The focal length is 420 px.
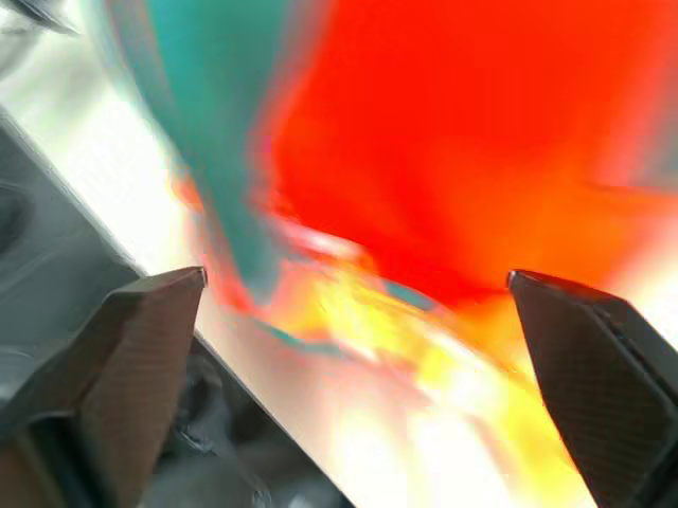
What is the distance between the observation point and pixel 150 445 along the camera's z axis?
0.073 metres

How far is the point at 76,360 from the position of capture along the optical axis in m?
0.061

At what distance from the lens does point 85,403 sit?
55 millimetres

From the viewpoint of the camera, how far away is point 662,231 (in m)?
0.171

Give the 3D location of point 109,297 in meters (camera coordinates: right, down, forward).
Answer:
(-0.041, 0.008, 0.077)

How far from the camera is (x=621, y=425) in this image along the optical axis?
64 mm

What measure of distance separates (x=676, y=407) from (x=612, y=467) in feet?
0.055

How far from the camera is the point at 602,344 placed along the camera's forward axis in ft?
0.221

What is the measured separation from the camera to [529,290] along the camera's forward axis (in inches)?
3.72

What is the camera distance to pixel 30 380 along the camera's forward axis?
0.058 meters

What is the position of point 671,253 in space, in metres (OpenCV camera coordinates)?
(0.141, 0.000, 0.173)

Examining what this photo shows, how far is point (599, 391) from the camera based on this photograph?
69mm

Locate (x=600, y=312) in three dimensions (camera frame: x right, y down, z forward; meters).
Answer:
(0.045, 0.010, 0.069)
